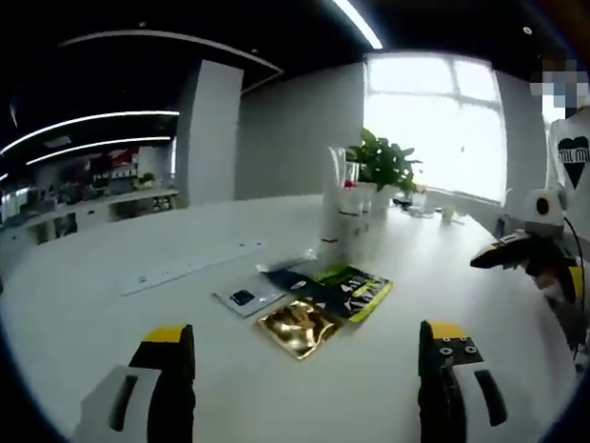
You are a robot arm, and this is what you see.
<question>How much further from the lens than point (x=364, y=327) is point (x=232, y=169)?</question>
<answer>8.3 ft</answer>
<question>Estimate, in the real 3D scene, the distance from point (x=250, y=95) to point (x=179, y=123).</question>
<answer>4.7 ft</answer>
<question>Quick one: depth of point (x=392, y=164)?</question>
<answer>2.4 ft</answer>
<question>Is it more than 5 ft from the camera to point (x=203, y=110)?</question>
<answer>yes</answer>
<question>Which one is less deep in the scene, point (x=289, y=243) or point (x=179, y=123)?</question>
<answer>point (x=289, y=243)</answer>
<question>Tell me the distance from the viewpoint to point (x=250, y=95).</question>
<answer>10.1 ft</answer>
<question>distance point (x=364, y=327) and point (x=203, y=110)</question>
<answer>9.2 ft</answer>
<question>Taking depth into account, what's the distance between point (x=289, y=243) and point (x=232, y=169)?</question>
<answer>8.5 ft</answer>
